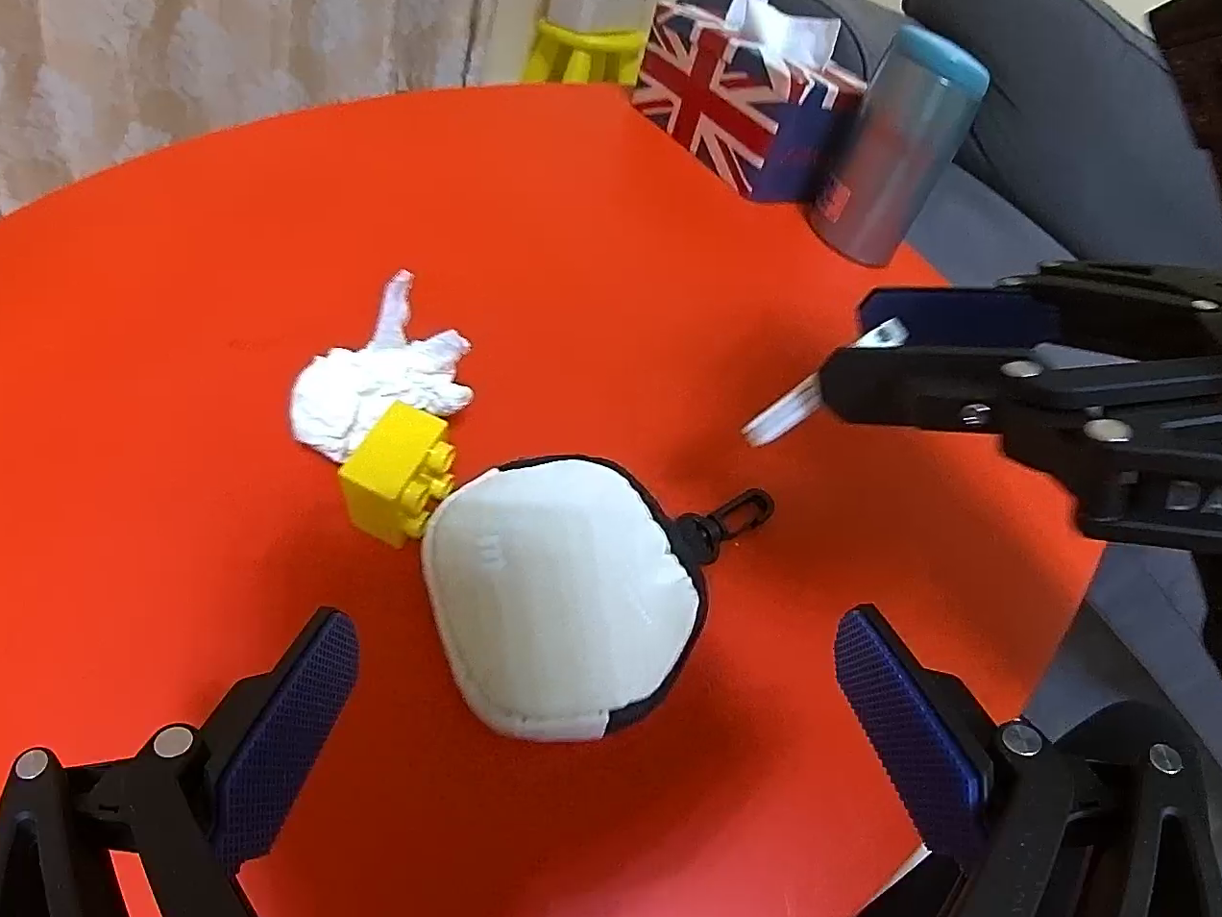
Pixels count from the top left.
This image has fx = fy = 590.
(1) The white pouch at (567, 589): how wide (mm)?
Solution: 81 mm.
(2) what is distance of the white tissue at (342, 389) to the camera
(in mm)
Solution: 169 mm.
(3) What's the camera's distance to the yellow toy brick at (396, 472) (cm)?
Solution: 15.7 cm.
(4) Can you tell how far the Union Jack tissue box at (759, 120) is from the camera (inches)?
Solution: 12.7 in.
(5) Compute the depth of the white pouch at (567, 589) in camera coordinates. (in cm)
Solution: 16.3 cm.
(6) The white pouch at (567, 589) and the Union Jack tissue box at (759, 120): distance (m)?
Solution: 0.315 m.
